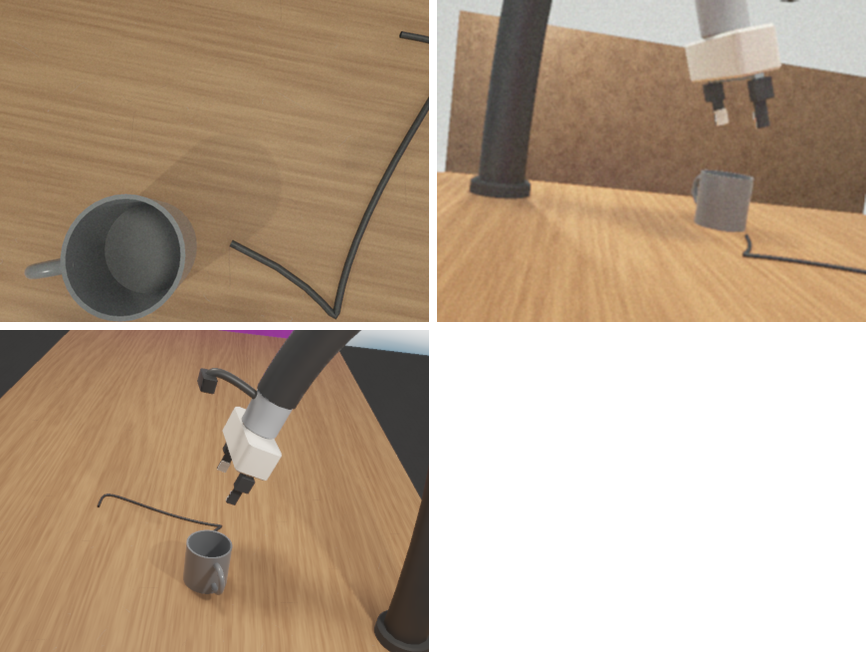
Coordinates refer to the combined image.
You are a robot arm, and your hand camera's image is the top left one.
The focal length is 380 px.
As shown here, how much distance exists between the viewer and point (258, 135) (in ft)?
1.067

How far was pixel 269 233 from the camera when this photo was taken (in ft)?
1.023

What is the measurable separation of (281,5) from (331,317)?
274 millimetres

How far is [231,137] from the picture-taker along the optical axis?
32.6 cm

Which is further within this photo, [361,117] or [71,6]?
[71,6]

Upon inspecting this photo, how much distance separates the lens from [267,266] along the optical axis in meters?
0.308

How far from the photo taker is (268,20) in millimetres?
341

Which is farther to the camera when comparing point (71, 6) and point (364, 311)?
point (71, 6)

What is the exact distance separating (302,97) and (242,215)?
116 millimetres

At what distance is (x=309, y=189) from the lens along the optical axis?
1.036ft

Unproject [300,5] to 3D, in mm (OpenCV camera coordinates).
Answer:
(79, -143, 342)

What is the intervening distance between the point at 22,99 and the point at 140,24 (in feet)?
0.394

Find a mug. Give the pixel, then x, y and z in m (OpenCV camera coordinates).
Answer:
(123,257), at (-0.073, 0.078, 0.311)

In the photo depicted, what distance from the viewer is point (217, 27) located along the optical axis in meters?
0.342

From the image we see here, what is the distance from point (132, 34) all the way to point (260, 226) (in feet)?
0.672

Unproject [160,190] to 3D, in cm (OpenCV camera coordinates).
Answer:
(-4.5, 2.5, 32.2)

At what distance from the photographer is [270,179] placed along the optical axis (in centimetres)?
31.9
